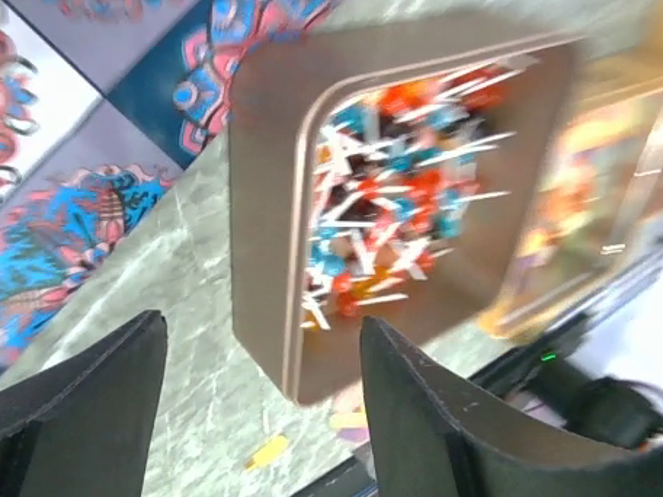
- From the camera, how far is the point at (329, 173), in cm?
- 29.1 cm.
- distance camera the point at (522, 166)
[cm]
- 36.1 cm.
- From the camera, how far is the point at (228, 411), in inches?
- 14.6 in.
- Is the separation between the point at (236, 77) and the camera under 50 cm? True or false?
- True.
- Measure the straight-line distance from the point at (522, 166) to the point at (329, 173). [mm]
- 138 mm.
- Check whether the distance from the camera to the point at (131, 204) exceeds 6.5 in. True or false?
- True.
